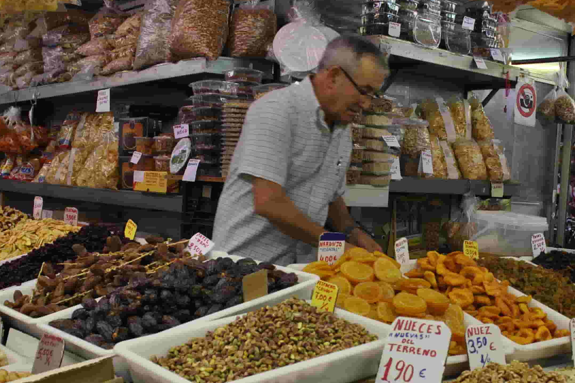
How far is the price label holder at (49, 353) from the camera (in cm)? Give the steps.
Edges: (47, 333), (47, 371)
Physical size ~ 9.0 cm
Size in the image = 371 - 333 = 38 px
Focal length ~ 690 px
Distance = focal length * physical size / size in the image = 690 * 9.0 / 38 = 163.4 cm
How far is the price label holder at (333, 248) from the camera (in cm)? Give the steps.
Edges: (329, 231), (329, 265)
Physical size ~ 11.1 cm
Size in the image = 265 - 231 = 34 px
Distance = focal length * physical size / size in the image = 690 * 11.1 / 34 = 225.3 cm
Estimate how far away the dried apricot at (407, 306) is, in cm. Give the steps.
Edges: (392, 304), (426, 304)
Physical size ~ 8.6 cm
Size in the image = 426 - 392 = 34 px
Distance = focal length * physical size / size in the image = 690 * 8.6 / 34 = 174.5 cm
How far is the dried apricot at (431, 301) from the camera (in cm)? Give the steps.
Edges: (417, 288), (443, 313)
Physical size ~ 9.5 cm
Size in the image = sqrt((443 - 417)**2 + (313 - 288)**2) = 36 px
Distance = focal length * physical size / size in the image = 690 * 9.5 / 36 = 182.1 cm
